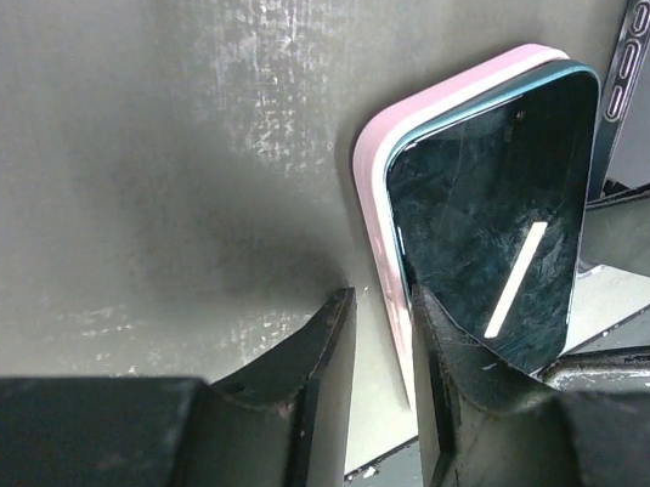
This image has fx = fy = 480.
Q: Fingertips: closer than 0.03 meters to the pink phone case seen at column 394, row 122?
(1) Yes
(2) No
A: (2) No
